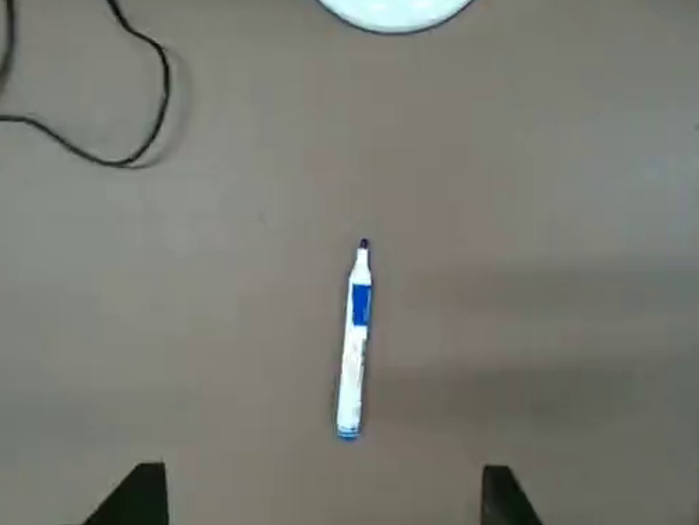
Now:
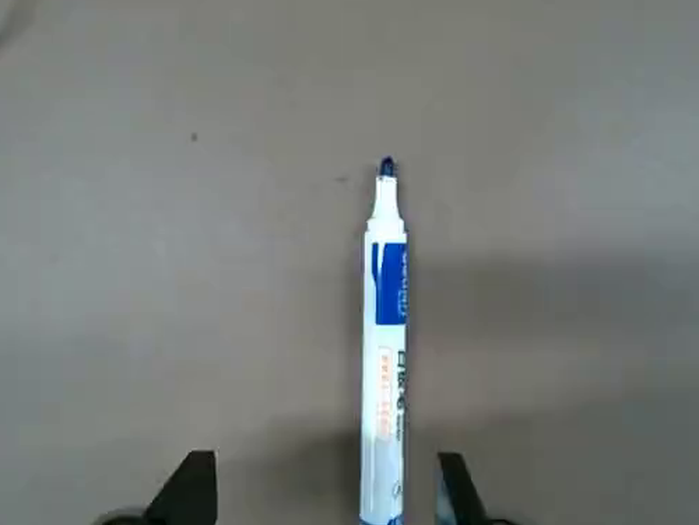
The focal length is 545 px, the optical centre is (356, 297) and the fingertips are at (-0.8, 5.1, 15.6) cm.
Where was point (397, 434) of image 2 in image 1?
[362, 378]
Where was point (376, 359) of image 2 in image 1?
[351, 341]
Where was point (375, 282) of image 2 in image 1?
[353, 303]
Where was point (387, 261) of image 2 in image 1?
[360, 293]
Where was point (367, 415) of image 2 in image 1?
[347, 368]
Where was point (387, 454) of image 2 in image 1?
[356, 388]
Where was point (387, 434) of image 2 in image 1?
[357, 378]
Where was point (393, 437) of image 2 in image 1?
[359, 379]
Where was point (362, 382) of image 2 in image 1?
[345, 351]
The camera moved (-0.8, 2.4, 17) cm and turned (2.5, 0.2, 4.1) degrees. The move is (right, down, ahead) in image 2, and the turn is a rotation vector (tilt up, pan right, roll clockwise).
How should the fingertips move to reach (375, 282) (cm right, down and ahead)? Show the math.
Same point in image 1: (353, 303)
Lens distortion: small
Without the rotation = (353, 303) rotated by (-2.5, -0.2, -4.1) degrees = (352, 327)
Shift in y = 327 - 282 = 45 px
Pixels from centre = 327 - 297 = 30 px
Depth = (focal length × move down - pixels from centre × move ahead) / shift = (545 × 2.4 - 30 × 17) / 45 = (1308 - 510) / 45 = 798 / 45 = 17.7 cm
Right of the camera = (x - centre x) × depth / focal length = (375 - 356) × 17.7 / 545 = 0.6 cm
Down from the camera = (y - centre y) × depth / focal length = (282 - 297) × 17.7 / 545 = -0.5 cm
Offset = (right, down, depth) - fingertips = (0.6, -0.5, 17.7) - (-0.8, 5.1, 15.6) = (1.4, -5.6, 2.1) cm
Between the fingers? no
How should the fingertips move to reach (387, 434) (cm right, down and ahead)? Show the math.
Same point in image 1: (357, 378)
Lens distortion: small, but the parallax is too slight for a reliable depth
Depth by eye ≈ 18.7 cm
Right of the camera = (x - centre x) × depth / focal length = (387 - 356) × 18.7 / 545 = 1.1 cm
Down from the camera = (y - centre y) × depth / focal length = (434 - 297) × 18.7 / 545 = 4.7 cm
Offset = (right, down, depth) - fingertips = (1.1, 4.7, 18.7) - (-0.8, 5.1, 15.6) = (1.9, -0.4, 3.1) cm
Between the fingers? no
